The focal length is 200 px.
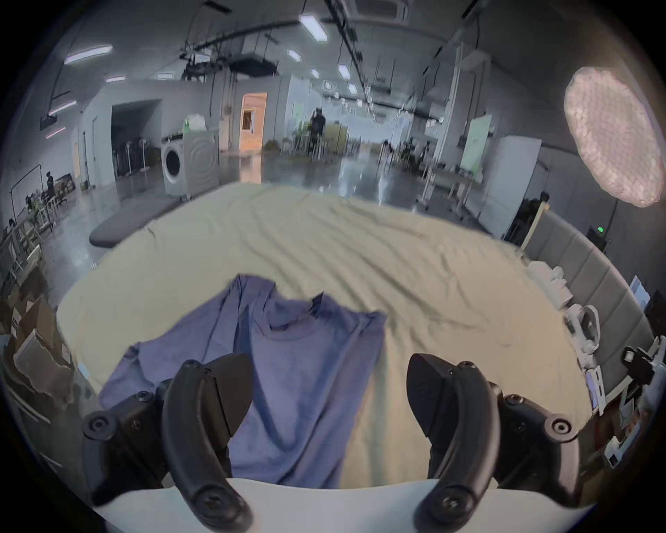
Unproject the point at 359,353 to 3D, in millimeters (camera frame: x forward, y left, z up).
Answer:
(302, -44, -142)

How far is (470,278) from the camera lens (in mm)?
542

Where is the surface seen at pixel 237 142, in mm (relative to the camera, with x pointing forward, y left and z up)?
(5690, 3497, 4550)

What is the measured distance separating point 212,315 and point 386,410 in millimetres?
329

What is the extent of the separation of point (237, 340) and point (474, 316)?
1.727 feet

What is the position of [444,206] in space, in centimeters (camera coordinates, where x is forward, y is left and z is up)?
(337.0, -218.7, 119.7)

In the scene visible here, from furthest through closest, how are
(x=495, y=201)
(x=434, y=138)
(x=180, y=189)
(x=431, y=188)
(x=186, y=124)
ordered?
(x=434, y=138) > (x=431, y=188) > (x=495, y=201) > (x=180, y=189) > (x=186, y=124)

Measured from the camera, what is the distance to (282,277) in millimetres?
423

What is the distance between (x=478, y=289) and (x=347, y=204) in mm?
646

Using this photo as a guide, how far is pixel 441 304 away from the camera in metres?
0.428

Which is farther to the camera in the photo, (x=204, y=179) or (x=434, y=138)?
(x=434, y=138)

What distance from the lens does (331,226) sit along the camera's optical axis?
0.667 m

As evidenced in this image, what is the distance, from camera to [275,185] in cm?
100.7

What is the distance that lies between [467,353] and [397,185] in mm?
4375

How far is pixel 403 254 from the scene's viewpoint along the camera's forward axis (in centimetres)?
58.3

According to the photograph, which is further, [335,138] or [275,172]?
[335,138]

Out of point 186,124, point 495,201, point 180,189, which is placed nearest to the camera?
point 186,124

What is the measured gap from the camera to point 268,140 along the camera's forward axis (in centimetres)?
569.6

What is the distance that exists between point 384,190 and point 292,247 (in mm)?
3352

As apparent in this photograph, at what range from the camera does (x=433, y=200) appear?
139.90 inches

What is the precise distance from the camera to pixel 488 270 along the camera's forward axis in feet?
2.023

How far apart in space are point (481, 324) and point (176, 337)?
654mm

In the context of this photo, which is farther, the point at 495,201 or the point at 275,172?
the point at 275,172
